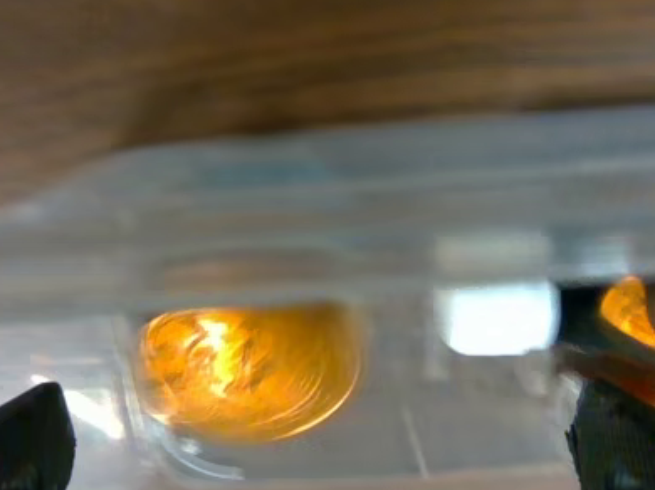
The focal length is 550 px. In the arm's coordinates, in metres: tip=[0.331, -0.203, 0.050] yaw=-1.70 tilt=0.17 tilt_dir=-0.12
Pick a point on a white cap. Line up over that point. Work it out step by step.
White cap: at (499, 317)
Spot straight below the gripper: (326, 277)
Error right in the picture ≈ 0.040 m
Error up in the picture ≈ 0.003 m
Picture right, in the arm's axes = (cos(yaw), sin(yaw)) = (cos(-1.70), sin(-1.70)) = (-0.129, -0.992)
Picture up, in the arm's axes = (-sin(yaw), cos(yaw)) = (0.992, -0.129)
Move = error right · picture right + error up · picture up = 0.040 · (-0.129, -0.992) + 0.003 · (0.992, -0.129) = (-0.002, -0.040) m
New position = tip + move = (0.331, -0.203) + (-0.002, -0.040) = (0.329, -0.243) m
Length of the move = √((-0.002)² + (-0.040)²) = 0.040 m
Lined up before moving (within 0.02 m)? 0.040 ≥ 0.02, so no
